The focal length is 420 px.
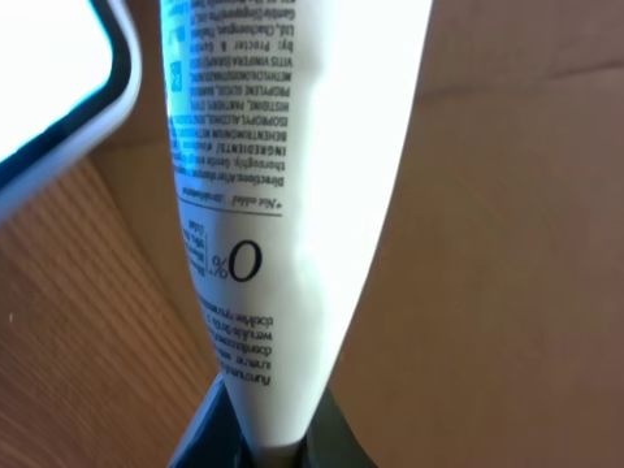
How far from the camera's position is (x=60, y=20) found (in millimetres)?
107

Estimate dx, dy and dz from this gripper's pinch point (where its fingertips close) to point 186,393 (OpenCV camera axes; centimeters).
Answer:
(-8.4, 8.3, 20.9)

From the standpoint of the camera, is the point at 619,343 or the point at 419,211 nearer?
the point at 419,211

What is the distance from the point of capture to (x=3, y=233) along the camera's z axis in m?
0.171

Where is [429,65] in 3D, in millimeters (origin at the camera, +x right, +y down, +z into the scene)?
(53, -76, 194)

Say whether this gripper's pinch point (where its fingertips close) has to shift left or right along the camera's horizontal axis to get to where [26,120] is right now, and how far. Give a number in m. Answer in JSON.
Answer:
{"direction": "left", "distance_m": 0.066}

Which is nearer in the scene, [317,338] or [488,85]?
[317,338]

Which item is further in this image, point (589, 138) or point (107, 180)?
point (107, 180)

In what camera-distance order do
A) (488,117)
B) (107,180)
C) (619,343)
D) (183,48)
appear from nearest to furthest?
1. (183,48)
2. (488,117)
3. (107,180)
4. (619,343)

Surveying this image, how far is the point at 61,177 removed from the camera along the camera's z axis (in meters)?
0.204

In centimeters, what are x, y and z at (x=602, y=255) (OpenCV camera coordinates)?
(16.0, 1.2, 24.7)

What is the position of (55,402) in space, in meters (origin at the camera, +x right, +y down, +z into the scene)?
(-0.124, 0.081, 0.192)

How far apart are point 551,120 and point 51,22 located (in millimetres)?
204

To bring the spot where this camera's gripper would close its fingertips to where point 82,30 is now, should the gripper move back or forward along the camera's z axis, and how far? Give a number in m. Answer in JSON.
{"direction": "forward", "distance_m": 0.018}

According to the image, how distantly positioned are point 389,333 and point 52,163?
259 mm

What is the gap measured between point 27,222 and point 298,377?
0.179 metres

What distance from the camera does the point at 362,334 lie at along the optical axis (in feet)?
1.059

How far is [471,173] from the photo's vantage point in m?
0.225

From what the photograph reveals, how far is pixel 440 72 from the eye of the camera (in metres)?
0.195

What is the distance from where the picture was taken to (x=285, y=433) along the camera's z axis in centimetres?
6.3

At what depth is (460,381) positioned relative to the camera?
1.117ft

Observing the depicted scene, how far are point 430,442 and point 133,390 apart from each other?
29.0 cm

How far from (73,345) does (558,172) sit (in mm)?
259

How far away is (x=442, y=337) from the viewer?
0.311 meters

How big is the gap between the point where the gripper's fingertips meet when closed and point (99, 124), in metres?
0.094

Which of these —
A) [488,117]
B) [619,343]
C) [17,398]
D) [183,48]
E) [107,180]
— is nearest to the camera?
[183,48]

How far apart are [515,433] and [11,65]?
0.426 m
